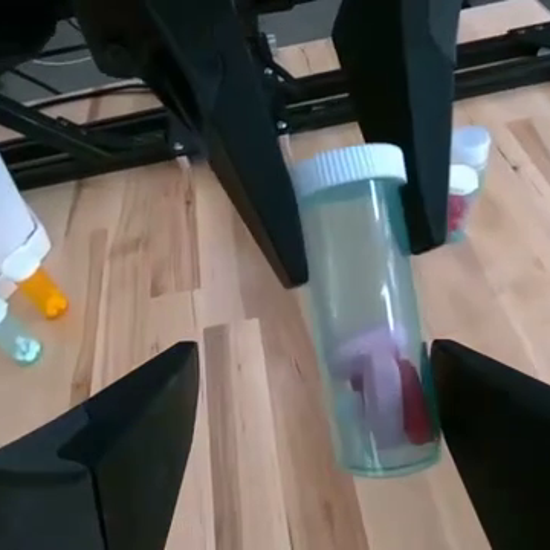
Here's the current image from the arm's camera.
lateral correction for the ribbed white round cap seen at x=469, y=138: right
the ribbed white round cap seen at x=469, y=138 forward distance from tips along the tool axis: 298mm
